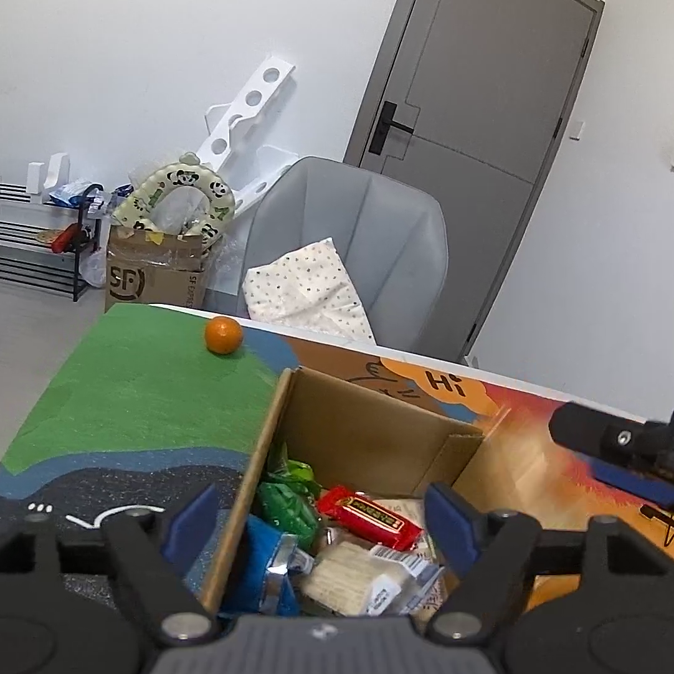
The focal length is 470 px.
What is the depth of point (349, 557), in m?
0.258
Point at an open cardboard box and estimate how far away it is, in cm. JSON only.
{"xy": [371, 425], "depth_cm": 33.2}
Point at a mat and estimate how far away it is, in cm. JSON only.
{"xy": [141, 388], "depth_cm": 41.3}
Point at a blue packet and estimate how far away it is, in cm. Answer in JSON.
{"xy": [265, 556], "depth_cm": 23.4}
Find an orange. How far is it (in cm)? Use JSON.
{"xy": [223, 335], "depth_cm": 48.8}
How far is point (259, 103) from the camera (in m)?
1.578
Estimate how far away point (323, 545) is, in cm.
27.9
